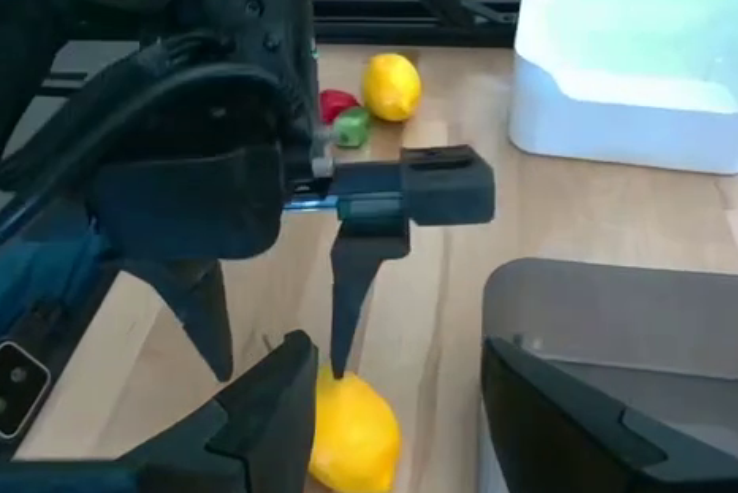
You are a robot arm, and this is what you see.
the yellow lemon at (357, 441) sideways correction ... Left by 0.4 inches
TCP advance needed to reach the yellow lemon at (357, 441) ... 3.7 inches
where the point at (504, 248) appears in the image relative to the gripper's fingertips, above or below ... Above
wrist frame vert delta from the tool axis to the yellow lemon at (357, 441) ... Down by 4.0 inches
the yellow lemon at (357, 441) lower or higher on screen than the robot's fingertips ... Lower
